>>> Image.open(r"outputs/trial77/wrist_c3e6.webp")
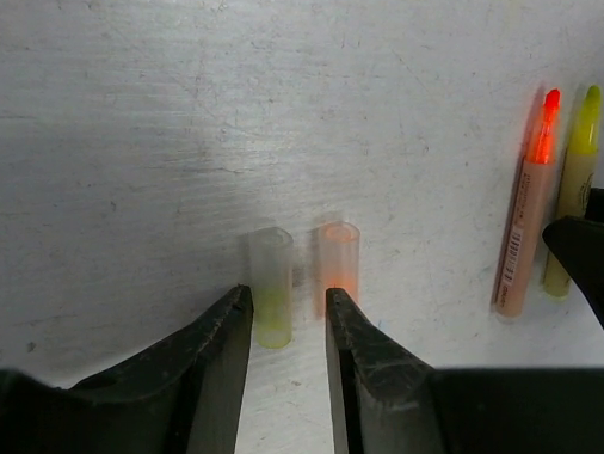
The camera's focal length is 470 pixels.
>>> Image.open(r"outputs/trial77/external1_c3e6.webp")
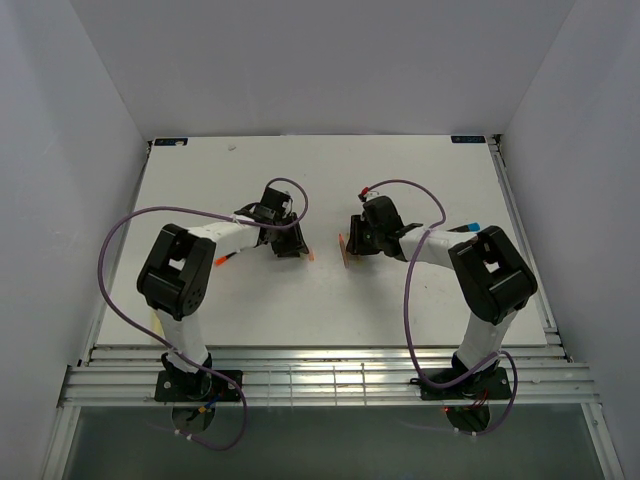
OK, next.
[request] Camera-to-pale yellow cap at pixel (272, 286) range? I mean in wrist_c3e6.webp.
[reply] About 0.153 m.
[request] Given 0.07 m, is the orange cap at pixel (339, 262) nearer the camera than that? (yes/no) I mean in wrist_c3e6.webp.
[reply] no
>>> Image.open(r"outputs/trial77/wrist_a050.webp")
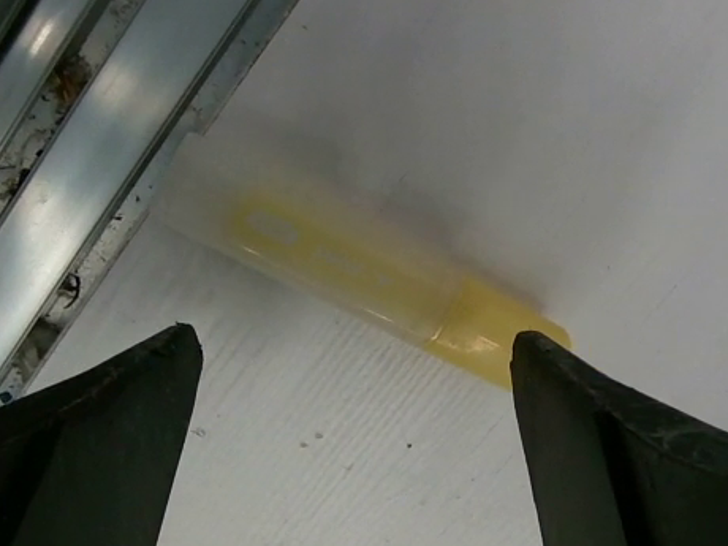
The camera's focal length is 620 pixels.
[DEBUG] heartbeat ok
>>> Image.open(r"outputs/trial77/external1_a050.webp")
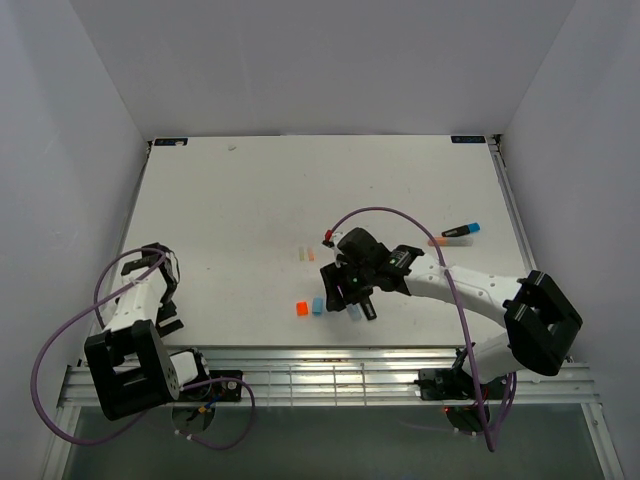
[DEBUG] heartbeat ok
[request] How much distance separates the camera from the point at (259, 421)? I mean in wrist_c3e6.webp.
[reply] Around 0.181 m.
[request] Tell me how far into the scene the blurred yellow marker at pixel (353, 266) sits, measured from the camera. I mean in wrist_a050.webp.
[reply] It's 0.153 m away.
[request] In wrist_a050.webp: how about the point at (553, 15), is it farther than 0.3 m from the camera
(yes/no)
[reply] no
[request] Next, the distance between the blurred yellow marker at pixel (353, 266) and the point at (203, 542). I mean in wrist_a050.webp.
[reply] Estimated: 0.106 m.
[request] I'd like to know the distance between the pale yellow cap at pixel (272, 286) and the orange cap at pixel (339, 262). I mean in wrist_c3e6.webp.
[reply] ~0.023 m
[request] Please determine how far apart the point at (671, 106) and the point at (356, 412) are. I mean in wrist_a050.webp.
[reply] About 0.125 m, straight-line.
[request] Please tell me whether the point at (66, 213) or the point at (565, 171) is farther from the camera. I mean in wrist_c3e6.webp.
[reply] That's the point at (565, 171).
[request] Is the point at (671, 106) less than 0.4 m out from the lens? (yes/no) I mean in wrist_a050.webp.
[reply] yes
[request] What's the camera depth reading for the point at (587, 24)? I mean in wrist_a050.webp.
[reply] Around 0.159 m.
